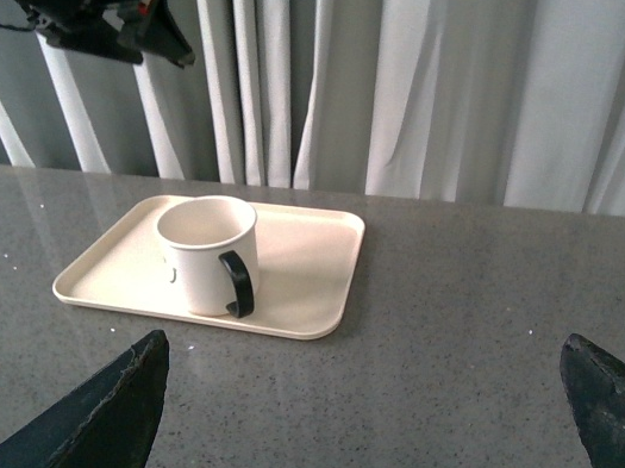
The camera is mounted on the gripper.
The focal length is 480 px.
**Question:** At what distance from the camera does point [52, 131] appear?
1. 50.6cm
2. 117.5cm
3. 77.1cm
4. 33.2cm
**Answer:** 3. 77.1cm

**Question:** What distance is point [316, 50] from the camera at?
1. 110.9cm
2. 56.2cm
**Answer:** 2. 56.2cm

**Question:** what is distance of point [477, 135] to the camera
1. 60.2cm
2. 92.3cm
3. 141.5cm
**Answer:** 1. 60.2cm

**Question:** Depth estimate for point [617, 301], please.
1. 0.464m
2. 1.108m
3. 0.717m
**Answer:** 1. 0.464m

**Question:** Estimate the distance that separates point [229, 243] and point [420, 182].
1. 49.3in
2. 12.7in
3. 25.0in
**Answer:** 2. 12.7in

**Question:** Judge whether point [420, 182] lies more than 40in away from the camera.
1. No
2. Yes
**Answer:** 1. No

